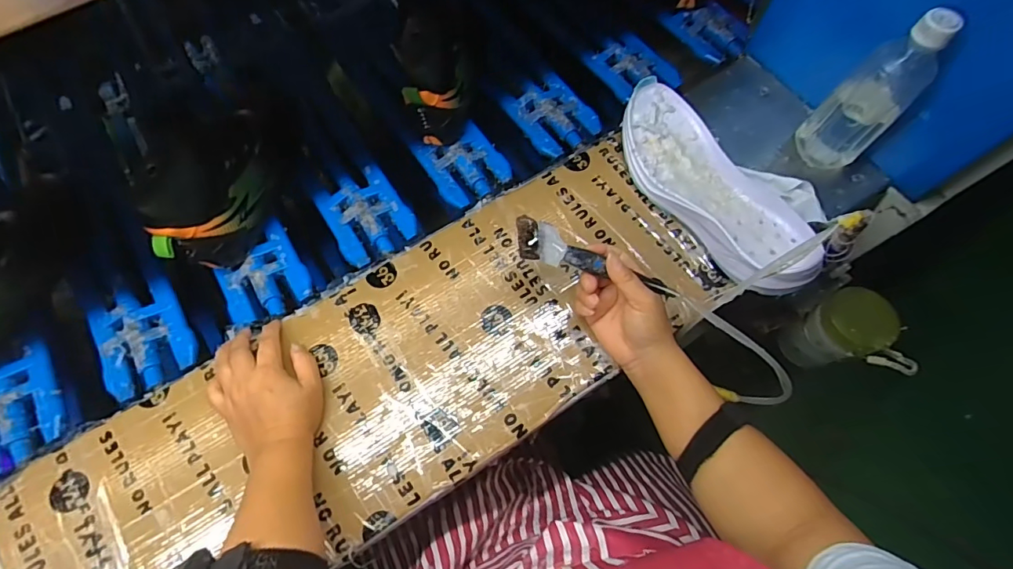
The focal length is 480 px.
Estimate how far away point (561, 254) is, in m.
0.438
